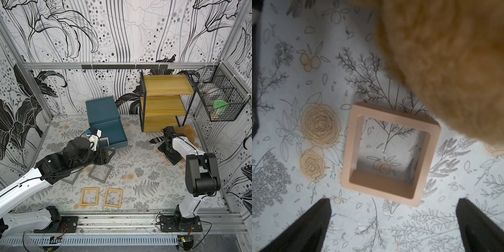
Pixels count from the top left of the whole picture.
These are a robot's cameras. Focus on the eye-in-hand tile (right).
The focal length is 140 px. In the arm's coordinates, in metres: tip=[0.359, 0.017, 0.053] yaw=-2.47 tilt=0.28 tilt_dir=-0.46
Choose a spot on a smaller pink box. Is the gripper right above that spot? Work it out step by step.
Smaller pink box: at (381, 187)
Going straight down, the gripper lands at: (399, 172)
Error right in the image ≈ -0.015 m
Error up in the image ≈ -0.006 m
Image right, in the arm's axes = (cos(yaw), sin(yaw)) = (cos(-2.47), sin(-2.47)) = (-0.783, -0.622)
Image up, in the arm's axes = (-sin(yaw), cos(yaw)) = (0.622, -0.783)
Move = error right × image right + error up × image up = -0.015 × (-0.783, -0.622) + (-0.006) × (0.622, -0.783) = (0.008, 0.014) m
New position = tip + move = (0.359, 0.017) + (0.008, 0.014) = (0.367, 0.031) m
Distance to move = √(0.008² + 0.014²) = 0.016 m
Lined up (within 0.02 m)? 0.016 < 0.02, so yes
